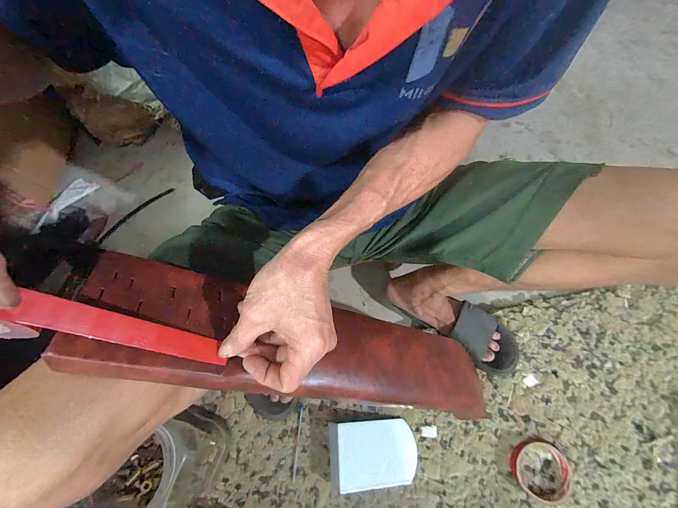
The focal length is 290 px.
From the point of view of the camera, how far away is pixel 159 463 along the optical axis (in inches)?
17.25

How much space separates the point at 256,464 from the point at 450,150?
58.8 centimetres

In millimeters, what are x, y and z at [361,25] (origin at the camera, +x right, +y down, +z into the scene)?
(15, -153, 192)

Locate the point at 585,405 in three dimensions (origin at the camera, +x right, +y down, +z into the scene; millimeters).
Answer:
(454, 279, 530)

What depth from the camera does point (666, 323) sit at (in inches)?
23.36

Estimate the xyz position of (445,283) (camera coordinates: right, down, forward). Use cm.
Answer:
(19.5, 5.5, 52.7)

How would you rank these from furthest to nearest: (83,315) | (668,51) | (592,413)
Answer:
(668,51) > (592,413) > (83,315)

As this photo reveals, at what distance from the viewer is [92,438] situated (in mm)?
230

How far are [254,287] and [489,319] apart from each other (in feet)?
1.710

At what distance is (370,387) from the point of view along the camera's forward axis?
32.8cm

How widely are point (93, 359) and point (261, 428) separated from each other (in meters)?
0.402

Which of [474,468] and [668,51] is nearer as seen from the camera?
[474,468]

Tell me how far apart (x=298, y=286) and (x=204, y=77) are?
0.190m

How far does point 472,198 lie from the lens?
15.98 inches

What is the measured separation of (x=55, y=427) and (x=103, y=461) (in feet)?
0.189

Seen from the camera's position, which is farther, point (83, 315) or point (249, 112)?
point (249, 112)

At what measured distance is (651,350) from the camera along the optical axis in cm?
57.0

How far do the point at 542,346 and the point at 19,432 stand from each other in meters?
0.744

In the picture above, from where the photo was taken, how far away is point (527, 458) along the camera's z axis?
498mm

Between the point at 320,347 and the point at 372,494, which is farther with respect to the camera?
the point at 372,494

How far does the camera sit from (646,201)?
308mm

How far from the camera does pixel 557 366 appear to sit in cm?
56.0

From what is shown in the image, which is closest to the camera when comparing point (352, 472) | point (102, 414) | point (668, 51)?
point (102, 414)
